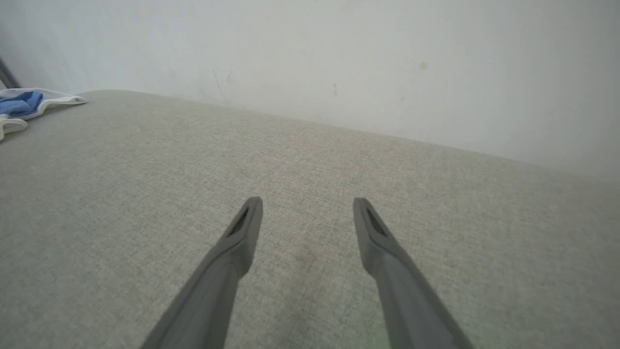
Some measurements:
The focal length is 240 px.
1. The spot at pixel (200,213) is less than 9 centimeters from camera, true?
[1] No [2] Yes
[1]
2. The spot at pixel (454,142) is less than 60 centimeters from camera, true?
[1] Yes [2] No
[1]
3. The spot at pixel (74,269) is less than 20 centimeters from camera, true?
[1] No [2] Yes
[2]
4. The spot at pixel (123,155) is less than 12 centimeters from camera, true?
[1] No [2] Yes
[1]
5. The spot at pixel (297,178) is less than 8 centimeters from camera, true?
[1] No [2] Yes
[1]
